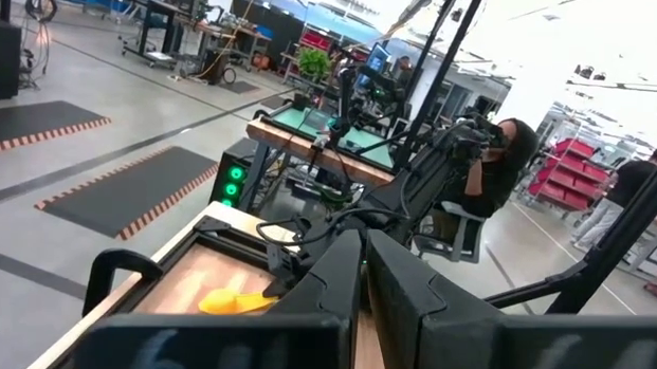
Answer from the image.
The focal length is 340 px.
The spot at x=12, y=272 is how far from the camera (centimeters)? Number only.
144.8
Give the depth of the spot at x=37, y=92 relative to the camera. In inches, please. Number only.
122.3
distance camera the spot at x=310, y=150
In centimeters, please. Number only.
166.4
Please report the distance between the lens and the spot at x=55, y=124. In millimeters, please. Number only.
2720
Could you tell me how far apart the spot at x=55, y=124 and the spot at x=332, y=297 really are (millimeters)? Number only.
3458
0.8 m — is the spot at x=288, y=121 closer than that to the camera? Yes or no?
No
